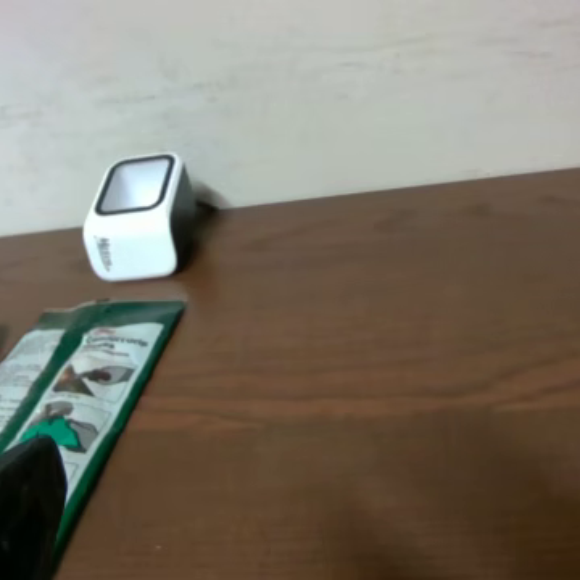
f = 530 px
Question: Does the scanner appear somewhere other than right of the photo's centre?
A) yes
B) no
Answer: A

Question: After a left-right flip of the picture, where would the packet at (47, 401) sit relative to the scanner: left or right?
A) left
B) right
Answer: B

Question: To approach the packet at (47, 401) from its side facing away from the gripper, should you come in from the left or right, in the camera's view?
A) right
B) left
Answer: B

